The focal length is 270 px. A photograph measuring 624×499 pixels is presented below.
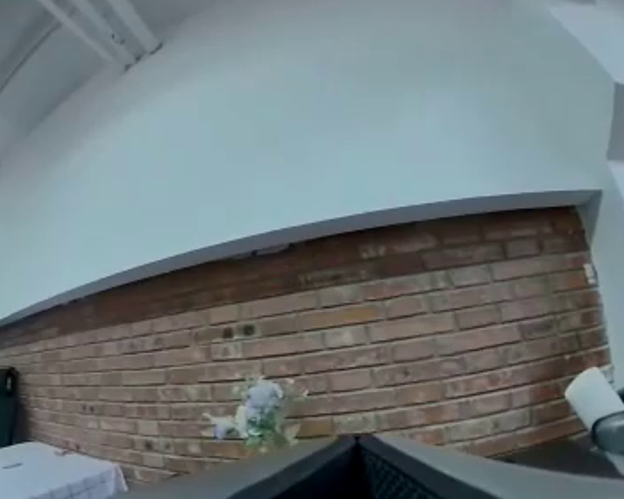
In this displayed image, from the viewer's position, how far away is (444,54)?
0.76 metres

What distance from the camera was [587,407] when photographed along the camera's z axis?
106mm

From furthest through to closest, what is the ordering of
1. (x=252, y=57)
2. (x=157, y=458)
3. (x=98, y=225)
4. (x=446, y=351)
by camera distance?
(x=252, y=57) → (x=98, y=225) → (x=157, y=458) → (x=446, y=351)

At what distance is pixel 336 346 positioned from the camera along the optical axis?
67.5 cm

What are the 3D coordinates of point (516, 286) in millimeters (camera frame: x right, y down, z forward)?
(547, 82, 599)

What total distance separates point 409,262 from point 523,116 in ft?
1.82

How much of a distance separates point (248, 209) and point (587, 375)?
73.4 centimetres

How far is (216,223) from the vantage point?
29.20 inches

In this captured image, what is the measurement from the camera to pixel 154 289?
90.0cm

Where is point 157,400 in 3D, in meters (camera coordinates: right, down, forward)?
(-0.533, 0.480, 0.761)

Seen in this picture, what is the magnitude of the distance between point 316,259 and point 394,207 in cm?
26.9

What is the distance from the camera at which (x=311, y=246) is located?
0.79 metres

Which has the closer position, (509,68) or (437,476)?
(437,476)

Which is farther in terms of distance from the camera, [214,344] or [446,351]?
[214,344]

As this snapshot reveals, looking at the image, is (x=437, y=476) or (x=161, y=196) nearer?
(x=437, y=476)

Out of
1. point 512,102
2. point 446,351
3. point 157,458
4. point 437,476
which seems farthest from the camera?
point 157,458

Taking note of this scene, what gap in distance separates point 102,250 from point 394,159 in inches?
39.24

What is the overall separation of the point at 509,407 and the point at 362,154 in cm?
76.8

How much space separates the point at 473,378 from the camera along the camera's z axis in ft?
1.81

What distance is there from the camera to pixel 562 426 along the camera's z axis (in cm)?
43.0

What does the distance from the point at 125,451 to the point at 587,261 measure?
1.68m

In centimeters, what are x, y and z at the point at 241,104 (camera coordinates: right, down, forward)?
(-24.5, -50.0, 89.2)

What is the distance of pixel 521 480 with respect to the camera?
4.4cm
